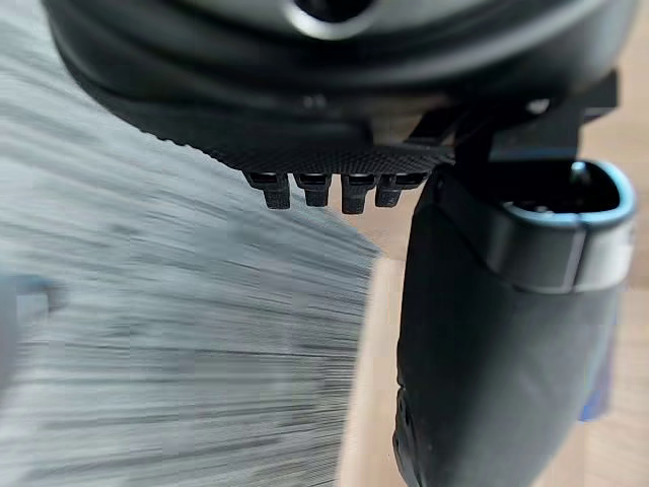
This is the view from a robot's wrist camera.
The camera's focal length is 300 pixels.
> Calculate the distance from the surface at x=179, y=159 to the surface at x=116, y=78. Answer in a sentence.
A string stretched from the surface at x=179, y=159 to the surface at x=116, y=78 would measure 596 mm.
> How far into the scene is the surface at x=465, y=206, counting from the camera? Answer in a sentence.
In camera coordinates, the surface at x=465, y=206 has a depth of 48 mm.
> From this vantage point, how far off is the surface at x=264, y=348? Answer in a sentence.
From the viewpoint of this photo, the surface at x=264, y=348 is 661 mm away.
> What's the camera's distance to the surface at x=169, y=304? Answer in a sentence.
In this image, the depth of the surface at x=169, y=304 is roughly 553 mm.
